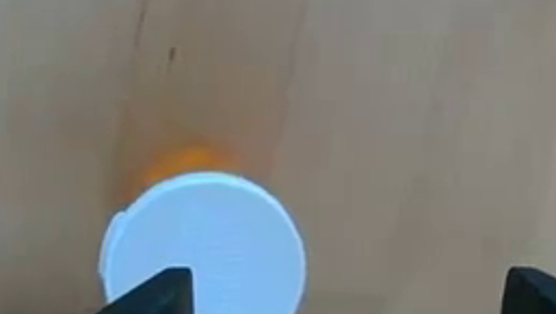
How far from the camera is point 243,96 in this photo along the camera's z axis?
0.216 metres

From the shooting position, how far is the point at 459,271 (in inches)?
9.49

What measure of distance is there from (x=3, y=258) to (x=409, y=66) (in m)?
0.139

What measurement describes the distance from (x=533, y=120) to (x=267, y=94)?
9.1cm

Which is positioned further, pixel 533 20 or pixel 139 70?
pixel 533 20

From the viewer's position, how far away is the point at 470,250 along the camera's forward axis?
240 mm

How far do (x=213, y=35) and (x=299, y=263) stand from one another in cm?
8.3

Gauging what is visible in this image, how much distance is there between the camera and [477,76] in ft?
0.752

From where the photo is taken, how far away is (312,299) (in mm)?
232

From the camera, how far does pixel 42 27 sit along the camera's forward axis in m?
0.202

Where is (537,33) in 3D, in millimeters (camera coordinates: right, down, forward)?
(85, -40, 230)

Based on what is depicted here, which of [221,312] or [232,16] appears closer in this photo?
[221,312]

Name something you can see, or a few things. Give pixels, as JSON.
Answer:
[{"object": "orange bottle", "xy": [204, 269]}]

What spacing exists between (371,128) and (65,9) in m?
0.099

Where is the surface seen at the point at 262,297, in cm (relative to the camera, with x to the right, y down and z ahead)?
(-0.3, 3.2, 15.8)

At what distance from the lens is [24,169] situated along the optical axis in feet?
0.682

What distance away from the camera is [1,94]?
7.99 inches

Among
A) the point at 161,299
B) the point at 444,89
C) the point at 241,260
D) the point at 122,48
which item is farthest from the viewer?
the point at 444,89
